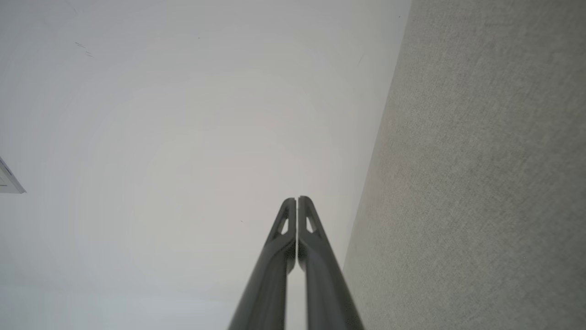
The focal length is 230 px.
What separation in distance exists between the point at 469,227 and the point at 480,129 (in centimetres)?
7.6

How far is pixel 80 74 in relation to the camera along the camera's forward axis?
17.95 inches

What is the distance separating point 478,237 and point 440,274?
0.204ft

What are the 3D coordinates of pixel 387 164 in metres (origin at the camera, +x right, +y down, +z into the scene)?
(0.144, 0.000, 0.344)

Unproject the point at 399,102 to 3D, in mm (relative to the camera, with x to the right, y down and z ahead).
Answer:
(150, -87, 316)

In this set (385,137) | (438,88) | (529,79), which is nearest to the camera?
(529,79)

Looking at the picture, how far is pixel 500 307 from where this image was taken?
0.475 feet

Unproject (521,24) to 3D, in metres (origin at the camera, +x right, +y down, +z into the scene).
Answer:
(0.143, -0.087, 0.131)

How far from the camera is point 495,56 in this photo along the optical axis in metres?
0.151

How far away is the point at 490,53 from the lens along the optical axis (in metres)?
0.156

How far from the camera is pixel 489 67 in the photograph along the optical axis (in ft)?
0.515

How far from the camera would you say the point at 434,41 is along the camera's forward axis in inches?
9.20

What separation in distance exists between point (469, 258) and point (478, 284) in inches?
0.73

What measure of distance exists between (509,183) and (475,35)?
0.388 ft

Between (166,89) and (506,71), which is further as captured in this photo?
(166,89)

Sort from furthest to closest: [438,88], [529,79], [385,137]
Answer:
[385,137]
[438,88]
[529,79]

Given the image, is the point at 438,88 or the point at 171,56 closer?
the point at 438,88

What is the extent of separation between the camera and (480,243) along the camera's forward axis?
0.162 meters

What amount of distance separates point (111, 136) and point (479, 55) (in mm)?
663

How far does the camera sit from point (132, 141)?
523 millimetres

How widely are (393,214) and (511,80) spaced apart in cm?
20.9

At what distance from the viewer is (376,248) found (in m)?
0.374

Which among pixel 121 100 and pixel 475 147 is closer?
pixel 475 147
